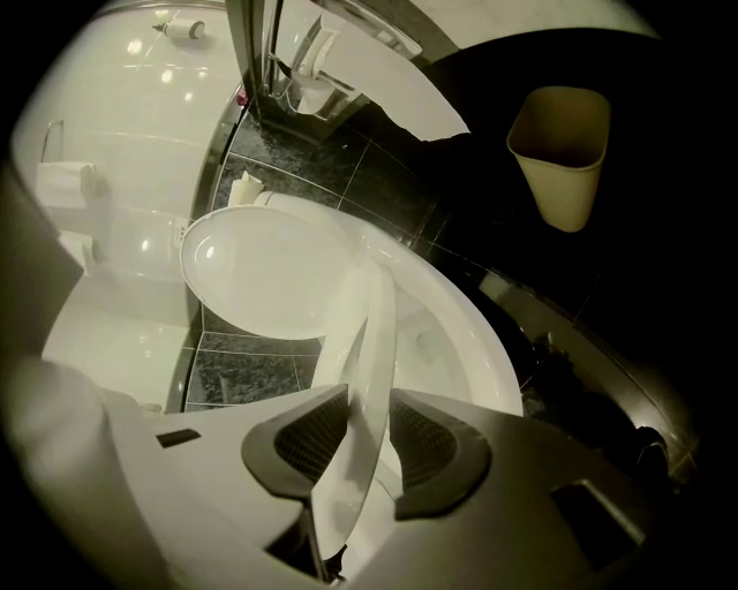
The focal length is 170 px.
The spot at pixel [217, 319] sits 59.4 centimetres from the camera.
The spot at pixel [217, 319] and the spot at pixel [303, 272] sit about 53.6 centimetres from each other.
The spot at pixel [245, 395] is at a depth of 48.6 centimetres.
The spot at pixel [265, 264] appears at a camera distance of 38.0 centimetres.
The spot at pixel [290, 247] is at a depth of 37.4 centimetres.
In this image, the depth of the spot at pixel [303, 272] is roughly 41.5 centimetres.
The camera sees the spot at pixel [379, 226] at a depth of 69.2 centimetres.
